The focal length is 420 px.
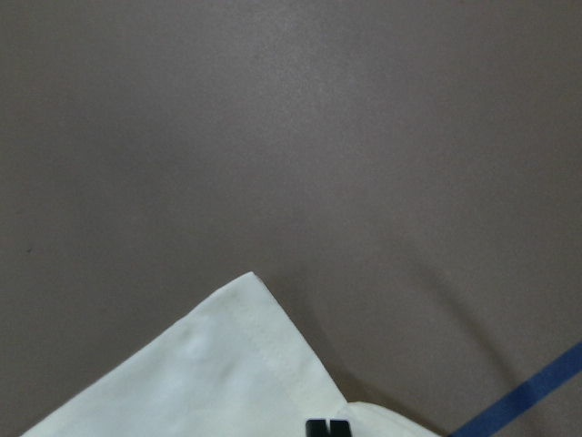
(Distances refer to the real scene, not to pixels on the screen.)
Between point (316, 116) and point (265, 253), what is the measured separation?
73 millimetres

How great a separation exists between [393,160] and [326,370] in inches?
4.07

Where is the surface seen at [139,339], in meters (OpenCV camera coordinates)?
(-0.073, 0.058, 0.201)

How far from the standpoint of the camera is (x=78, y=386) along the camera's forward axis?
0.201 meters

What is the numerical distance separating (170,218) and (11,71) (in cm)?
12.5

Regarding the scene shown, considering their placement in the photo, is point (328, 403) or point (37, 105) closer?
point (328, 403)

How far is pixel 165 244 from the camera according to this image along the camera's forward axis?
20.7cm

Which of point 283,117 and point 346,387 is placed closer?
point 346,387

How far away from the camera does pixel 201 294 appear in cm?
20.2

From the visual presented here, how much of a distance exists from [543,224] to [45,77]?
0.263 m

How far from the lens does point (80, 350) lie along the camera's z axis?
0.203 metres

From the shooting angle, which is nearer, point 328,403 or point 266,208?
point 328,403

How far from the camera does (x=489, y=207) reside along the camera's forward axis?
0.643ft

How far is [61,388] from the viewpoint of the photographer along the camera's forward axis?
201mm

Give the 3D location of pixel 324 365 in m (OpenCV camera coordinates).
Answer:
(0.015, 0.067, 0.191)

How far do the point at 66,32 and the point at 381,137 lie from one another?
0.181 metres

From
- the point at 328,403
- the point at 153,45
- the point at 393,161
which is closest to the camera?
the point at 328,403

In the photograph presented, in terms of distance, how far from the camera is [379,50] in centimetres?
21.2

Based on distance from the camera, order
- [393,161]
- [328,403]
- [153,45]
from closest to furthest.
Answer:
1. [328,403]
2. [393,161]
3. [153,45]

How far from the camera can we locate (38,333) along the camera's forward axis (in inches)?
8.13

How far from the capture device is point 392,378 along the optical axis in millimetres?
188

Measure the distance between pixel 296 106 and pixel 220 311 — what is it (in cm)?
10.7

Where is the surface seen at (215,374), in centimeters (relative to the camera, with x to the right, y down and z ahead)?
(-3.4, 7.1, 19.0)
